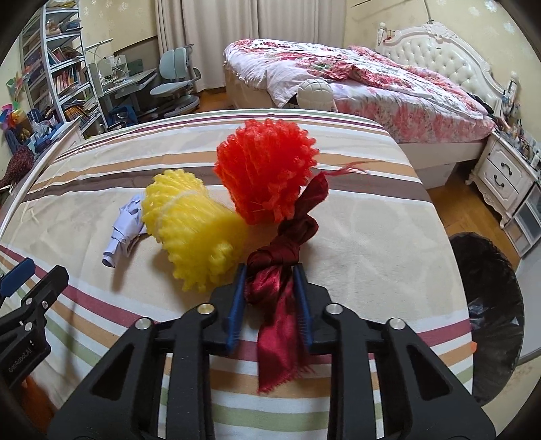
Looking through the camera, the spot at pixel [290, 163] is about 0.094 m away.
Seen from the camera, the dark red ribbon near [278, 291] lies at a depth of 0.102 m.
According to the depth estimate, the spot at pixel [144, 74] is 1.434 m from the camera.
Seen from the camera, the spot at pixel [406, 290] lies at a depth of 0.115 m.
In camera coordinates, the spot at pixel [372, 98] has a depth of 0.495 m.
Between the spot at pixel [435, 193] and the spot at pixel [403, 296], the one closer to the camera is the spot at pixel [403, 296].
